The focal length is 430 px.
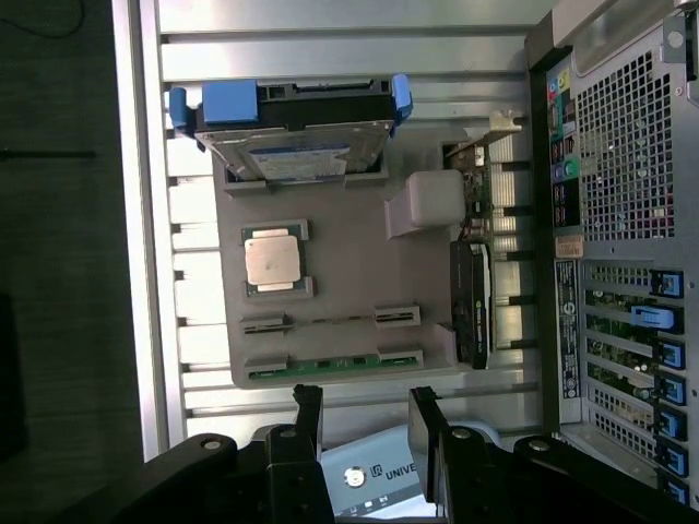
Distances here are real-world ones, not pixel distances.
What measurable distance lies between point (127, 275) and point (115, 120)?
432mm

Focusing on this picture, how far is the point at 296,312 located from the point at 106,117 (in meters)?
1.128

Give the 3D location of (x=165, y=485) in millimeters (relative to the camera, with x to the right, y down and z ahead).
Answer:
(-35, 42, 81)

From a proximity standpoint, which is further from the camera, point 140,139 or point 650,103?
point 140,139

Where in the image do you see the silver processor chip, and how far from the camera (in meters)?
[273, 262], 0.349 meters

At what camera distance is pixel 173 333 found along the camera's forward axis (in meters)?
0.366

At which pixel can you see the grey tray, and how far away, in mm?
[350,273], 366 mm

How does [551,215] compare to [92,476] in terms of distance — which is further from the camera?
[92,476]

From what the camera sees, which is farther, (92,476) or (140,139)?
(92,476)

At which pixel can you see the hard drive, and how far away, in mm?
(294, 152), 257 mm

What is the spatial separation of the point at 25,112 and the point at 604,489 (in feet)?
4.988

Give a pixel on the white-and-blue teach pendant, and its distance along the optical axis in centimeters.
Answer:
(371,476), 34.6 centimeters

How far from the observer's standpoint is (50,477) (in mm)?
1182

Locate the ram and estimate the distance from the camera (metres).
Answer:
(327, 364), 0.357 metres

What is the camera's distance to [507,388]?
38.6cm

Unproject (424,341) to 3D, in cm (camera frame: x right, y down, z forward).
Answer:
(6.5, 6.4, 36.9)

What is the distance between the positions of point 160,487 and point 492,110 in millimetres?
382

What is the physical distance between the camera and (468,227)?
0.318 m

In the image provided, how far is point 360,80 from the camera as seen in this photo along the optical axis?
371 millimetres

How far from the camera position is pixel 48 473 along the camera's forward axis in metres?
1.182

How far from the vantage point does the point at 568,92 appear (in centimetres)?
33.2

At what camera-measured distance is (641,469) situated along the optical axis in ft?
0.941
